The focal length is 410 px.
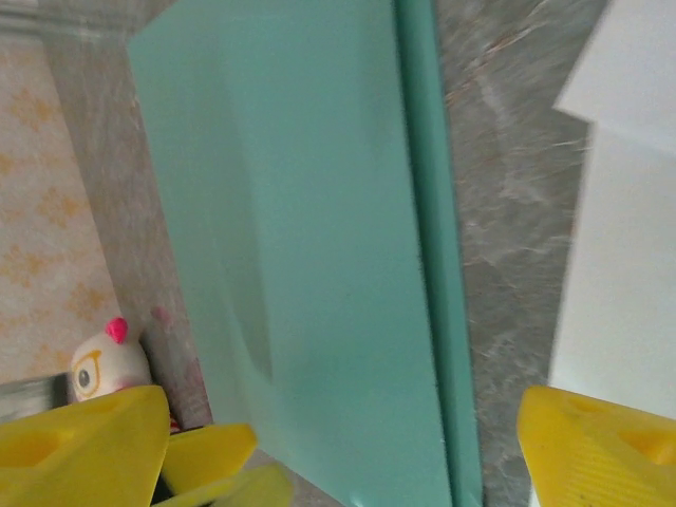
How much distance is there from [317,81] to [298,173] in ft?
0.150

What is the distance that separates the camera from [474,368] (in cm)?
15.9

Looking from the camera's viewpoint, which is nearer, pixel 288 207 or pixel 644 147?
pixel 644 147

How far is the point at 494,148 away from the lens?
133mm

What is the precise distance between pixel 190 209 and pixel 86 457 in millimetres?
271

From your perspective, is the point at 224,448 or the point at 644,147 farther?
the point at 224,448

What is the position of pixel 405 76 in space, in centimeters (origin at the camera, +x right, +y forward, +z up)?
(2.3, 15.1, 6.3)

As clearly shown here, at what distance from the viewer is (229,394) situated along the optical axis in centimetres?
34.9

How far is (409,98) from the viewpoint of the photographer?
152 mm

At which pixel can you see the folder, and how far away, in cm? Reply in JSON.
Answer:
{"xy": [317, 264], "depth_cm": 21.5}

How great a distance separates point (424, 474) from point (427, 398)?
0.043 meters

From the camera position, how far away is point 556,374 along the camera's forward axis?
5.33 inches

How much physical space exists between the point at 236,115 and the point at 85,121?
0.362m

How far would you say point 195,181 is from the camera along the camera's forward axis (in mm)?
298

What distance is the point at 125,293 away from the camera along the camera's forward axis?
1.791 ft

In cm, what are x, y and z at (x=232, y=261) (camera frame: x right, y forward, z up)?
(-7.5, 28.5, -0.8)

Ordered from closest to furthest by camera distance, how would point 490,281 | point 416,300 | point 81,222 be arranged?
point 490,281 → point 416,300 → point 81,222

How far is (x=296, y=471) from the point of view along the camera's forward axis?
29.1cm

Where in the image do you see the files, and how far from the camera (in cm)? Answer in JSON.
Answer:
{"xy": [623, 264], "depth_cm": 11.4}
